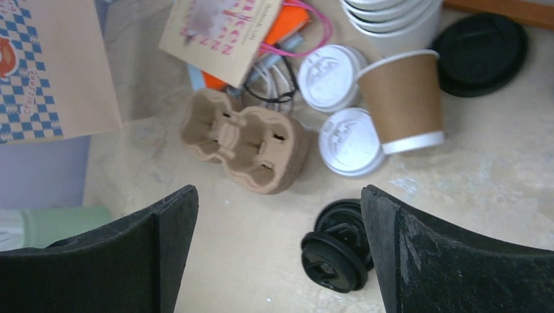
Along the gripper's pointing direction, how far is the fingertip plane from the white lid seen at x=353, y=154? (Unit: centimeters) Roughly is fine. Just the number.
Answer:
15
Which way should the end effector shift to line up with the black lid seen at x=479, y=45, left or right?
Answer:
right
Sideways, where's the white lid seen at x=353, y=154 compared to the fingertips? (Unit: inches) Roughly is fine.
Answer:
4 to the right
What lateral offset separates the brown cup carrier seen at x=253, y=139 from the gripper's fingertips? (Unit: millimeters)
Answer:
40 to the left
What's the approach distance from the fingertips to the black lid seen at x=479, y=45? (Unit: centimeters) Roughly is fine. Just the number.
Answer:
19
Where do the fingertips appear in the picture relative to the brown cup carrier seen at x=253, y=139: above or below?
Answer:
below
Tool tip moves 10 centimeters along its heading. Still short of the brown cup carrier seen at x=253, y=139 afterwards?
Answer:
yes
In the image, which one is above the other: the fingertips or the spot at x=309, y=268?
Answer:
the fingertips
